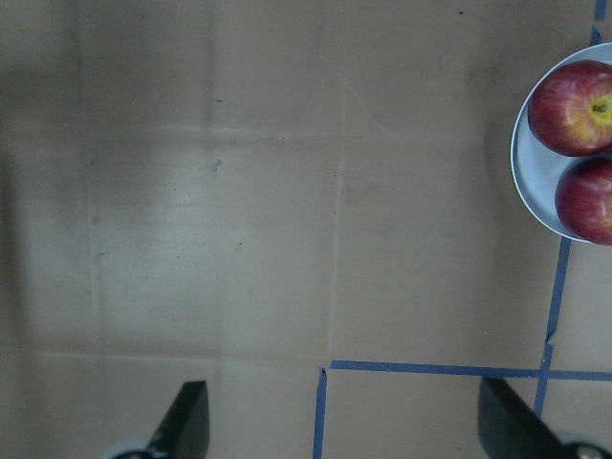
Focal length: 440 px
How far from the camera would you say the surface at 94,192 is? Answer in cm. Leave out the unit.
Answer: 44.2
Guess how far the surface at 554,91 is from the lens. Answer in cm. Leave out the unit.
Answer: 36.1
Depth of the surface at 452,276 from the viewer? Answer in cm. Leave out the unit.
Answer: 45.4
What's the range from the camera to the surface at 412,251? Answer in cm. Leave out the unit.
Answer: 45.0
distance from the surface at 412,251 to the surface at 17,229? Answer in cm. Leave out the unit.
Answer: 40.2
